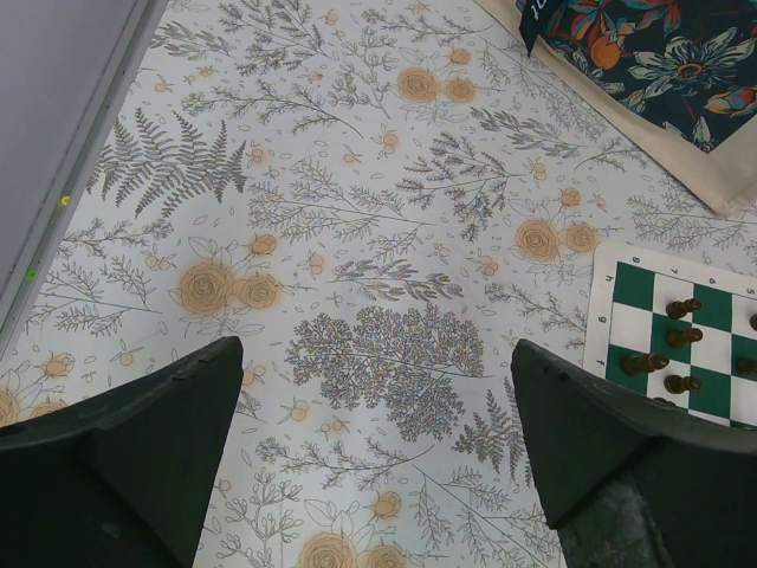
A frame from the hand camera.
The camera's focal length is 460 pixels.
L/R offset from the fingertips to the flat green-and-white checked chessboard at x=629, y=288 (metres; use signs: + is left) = -0.218
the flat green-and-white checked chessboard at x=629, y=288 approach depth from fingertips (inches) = 7.0
